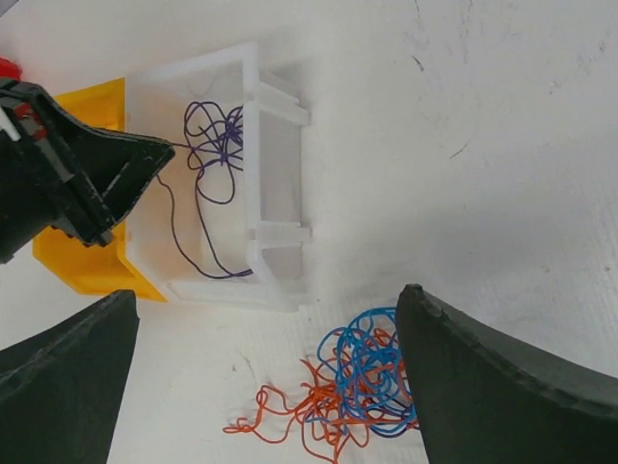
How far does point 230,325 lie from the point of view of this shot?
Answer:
Approx. 417 mm.
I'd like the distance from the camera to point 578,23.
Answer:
Approx. 306 mm.
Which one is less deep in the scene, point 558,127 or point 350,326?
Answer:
Point 558,127.
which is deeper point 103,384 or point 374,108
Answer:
Point 374,108.
